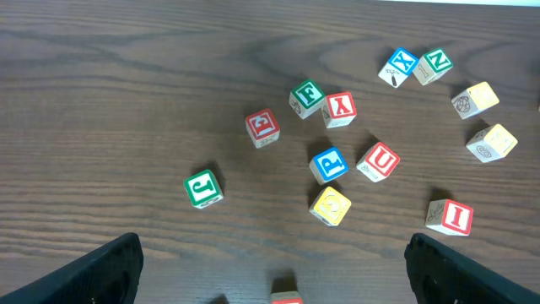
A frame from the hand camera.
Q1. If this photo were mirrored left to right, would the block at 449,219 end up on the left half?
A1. yes

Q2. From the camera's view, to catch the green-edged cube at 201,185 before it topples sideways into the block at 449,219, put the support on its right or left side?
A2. right

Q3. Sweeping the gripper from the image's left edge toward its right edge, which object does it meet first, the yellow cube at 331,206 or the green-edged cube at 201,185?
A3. the green-edged cube

